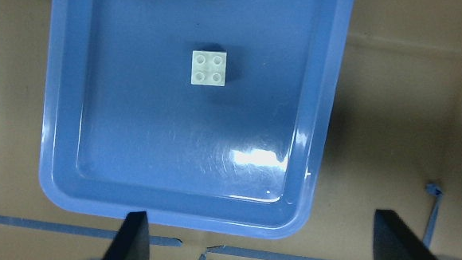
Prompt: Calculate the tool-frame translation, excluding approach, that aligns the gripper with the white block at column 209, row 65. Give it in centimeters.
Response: 3.6 cm to the left, 5.3 cm up

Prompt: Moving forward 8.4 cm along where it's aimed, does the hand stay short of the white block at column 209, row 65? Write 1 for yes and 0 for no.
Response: 1

